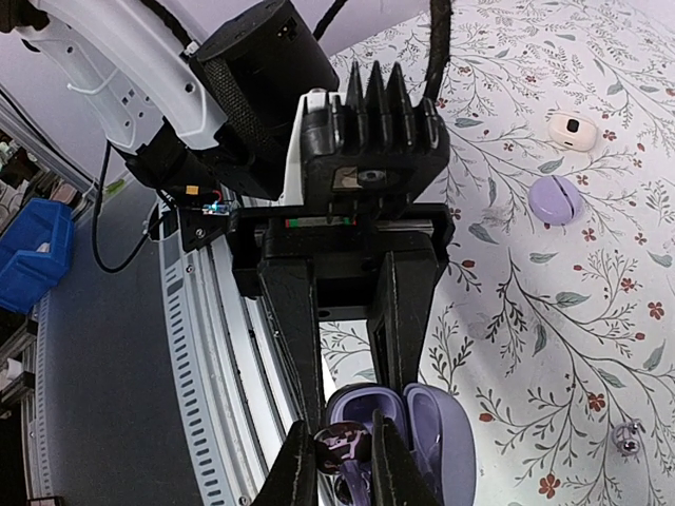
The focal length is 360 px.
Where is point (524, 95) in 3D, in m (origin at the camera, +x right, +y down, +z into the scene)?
(0.224, -0.187, 0.367)

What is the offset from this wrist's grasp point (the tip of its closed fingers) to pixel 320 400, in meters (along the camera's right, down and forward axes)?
(-0.008, 0.002, 0.030)

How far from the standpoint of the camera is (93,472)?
0.334m

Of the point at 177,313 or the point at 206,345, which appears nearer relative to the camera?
the point at 206,345

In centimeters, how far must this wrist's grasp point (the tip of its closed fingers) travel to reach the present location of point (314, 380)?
3.4

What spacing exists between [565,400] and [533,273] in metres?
0.111

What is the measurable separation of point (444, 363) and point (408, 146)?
241 millimetres

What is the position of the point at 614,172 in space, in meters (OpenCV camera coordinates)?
(0.280, -0.079, 0.285)

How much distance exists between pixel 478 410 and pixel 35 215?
82.9 centimetres

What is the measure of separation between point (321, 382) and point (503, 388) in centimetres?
19.0

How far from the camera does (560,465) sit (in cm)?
20.1

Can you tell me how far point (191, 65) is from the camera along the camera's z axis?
169 mm

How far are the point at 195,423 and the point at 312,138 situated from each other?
34.7 cm

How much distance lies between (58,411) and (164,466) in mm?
270

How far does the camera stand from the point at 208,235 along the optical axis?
0.428 m

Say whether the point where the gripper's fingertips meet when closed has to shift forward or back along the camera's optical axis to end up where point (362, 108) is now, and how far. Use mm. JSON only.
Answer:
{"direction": "back", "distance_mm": 22}

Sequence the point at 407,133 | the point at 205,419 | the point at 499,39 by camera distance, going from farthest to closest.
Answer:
1. the point at 499,39
2. the point at 205,419
3. the point at 407,133

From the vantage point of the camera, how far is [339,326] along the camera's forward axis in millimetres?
321

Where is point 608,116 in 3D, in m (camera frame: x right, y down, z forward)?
(0.309, -0.154, 0.313)

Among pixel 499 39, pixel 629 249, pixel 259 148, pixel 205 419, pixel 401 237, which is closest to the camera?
pixel 401 237

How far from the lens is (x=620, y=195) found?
273mm

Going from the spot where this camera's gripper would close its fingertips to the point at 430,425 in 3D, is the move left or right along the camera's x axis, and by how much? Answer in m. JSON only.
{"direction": "right", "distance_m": 0.028}

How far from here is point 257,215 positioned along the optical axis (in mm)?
149

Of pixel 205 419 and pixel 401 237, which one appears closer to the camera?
pixel 401 237

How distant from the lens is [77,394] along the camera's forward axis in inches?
15.88

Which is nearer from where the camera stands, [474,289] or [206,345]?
[474,289]

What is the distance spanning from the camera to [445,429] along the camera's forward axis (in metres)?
0.098
